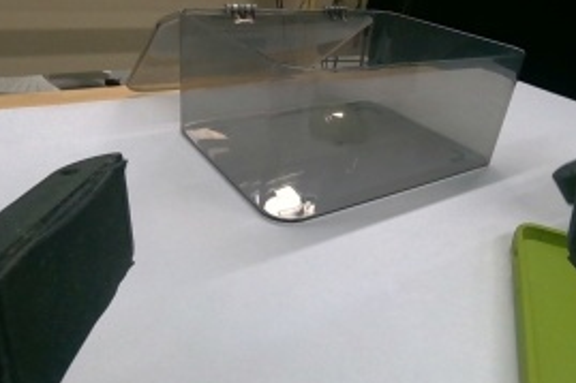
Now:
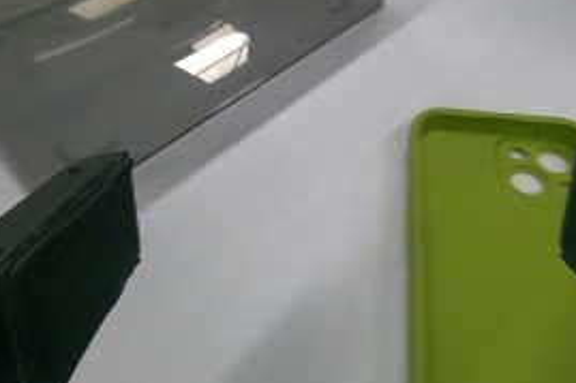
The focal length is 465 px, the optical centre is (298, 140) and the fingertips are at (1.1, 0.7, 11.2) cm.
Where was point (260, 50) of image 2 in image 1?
[400, 171]
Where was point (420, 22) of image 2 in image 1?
[516, 180]
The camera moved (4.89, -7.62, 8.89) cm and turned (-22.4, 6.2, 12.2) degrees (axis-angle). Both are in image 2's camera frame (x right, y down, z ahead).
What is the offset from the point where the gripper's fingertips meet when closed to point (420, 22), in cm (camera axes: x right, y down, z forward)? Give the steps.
Same point in image 1: (516, 180)
Lens distortion: small
Without the rotation = (516, 180) rotated by (22.4, -6.2, -12.2) degrees = (452, -47)
Shift in y = -47 - 22 = -69 px
Pixels from centre = -47 - 140 = -187 px
Depth = (focal length * move down - pixels from centre * move ahead) / shift = (465 * (-7.62) - (-187) * 8.89) / (-69) = (-3543.3 - (-1662.43)) / (-69) = -1880.87 / (-69) = 27.3 cm
Right of the camera = (x - centre x) * depth / focal length = (420 - 298) * 27.3 / 465 = 7.2 cm
Down from the camera = (y - centre y) * depth / focal length = (22 - 140) * 27.3 / 465 = -6.9 cm
From the fingertips = (right, down, depth) - fingertips = (7.2, -6.9, 27.3) - (1.1, 0.7, 11.2) = (6.1, -7.6, 16.1) cm
Would the fingertips close on that exact spot? no
